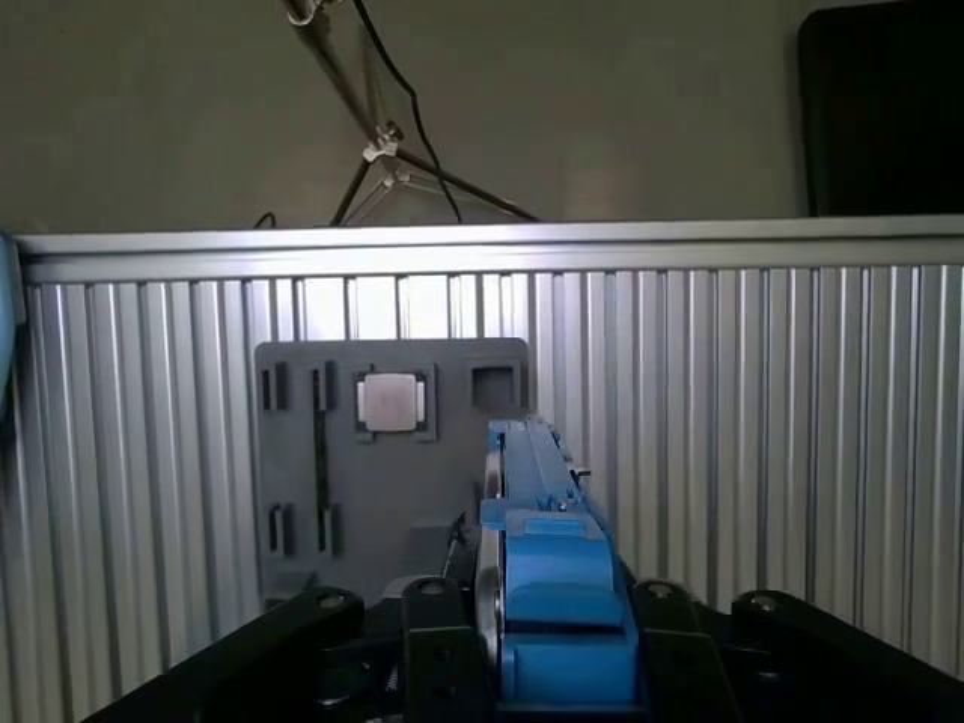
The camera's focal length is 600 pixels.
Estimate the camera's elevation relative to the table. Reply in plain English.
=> The camera is at 45.8 cm.
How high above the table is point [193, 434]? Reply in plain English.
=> Its height is 0.0 cm.
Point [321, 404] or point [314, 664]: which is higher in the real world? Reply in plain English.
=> It's point [314, 664].
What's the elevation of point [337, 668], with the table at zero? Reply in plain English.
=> It's 35.4 cm up.
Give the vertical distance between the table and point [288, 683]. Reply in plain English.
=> Its height is 36.1 cm.
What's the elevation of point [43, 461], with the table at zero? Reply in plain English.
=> Its height is 0.0 cm.
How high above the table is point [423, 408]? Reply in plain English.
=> Its height is 2.1 cm.
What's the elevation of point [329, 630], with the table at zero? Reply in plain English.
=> It's 35.4 cm up.
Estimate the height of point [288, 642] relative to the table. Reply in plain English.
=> It's 36.1 cm up.
